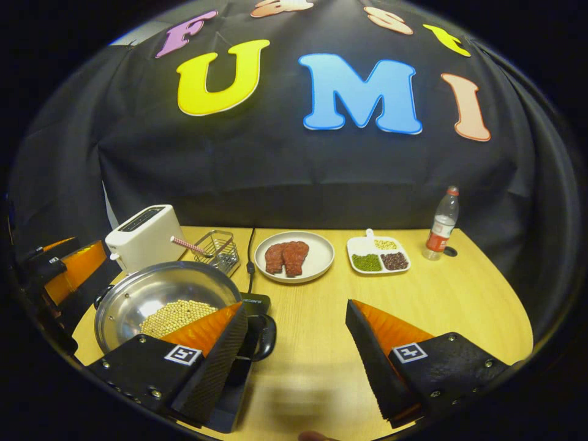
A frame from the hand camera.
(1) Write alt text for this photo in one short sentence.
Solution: A gripper's view of a wooden table with food and kitchen items in front of a black curtain with colorful letters.
(2) Identify the one closer to the camera: the white toaster at column 143, row 236 or the point at column 253, row 303.
Solution: That would be the point at column 253, row 303.
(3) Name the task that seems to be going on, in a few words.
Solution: Preparing or cooking food
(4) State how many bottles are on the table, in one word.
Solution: One
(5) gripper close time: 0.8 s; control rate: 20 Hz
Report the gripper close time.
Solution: 0.8 s
